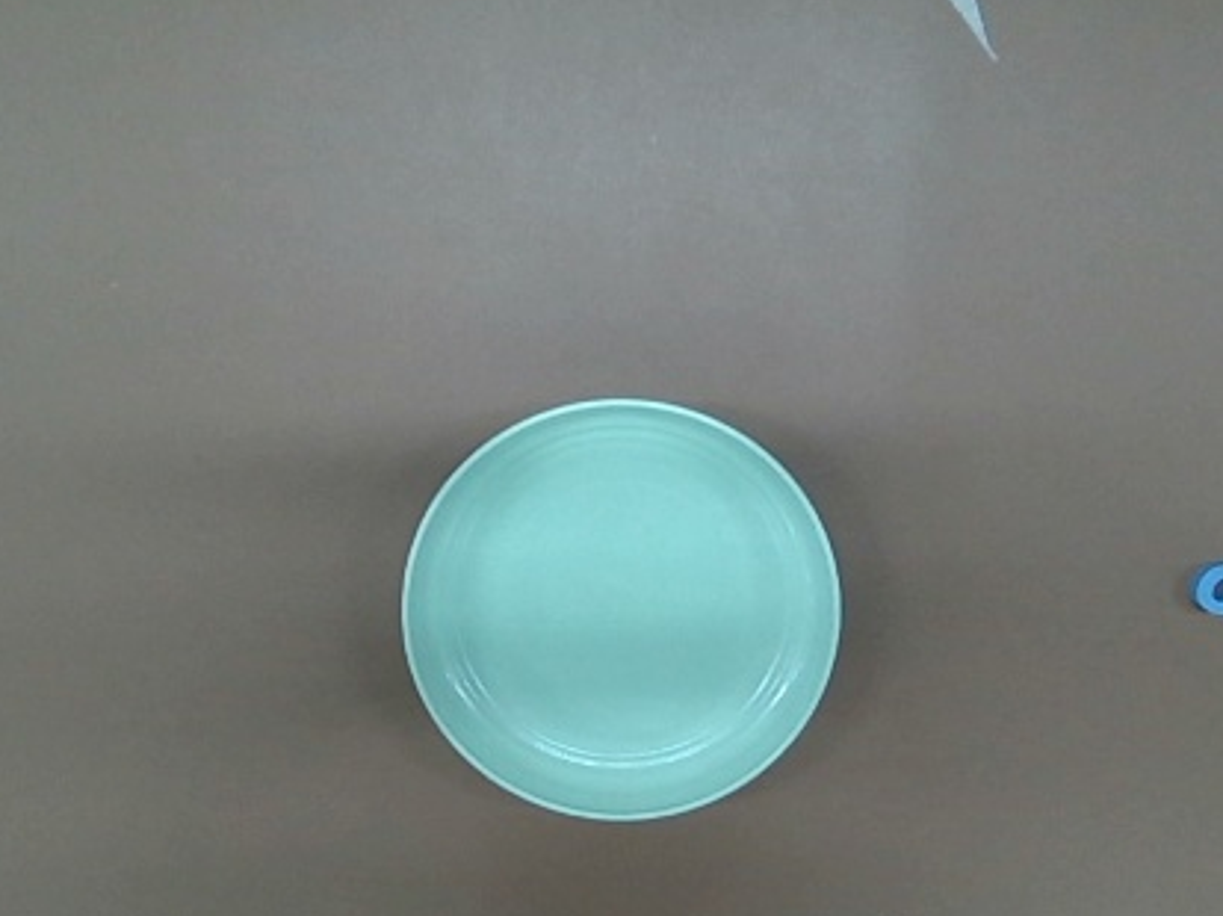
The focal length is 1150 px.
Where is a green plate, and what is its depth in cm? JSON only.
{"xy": [624, 610], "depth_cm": 53.8}
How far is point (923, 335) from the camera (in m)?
0.52
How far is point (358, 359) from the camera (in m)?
0.52
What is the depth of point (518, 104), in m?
0.49
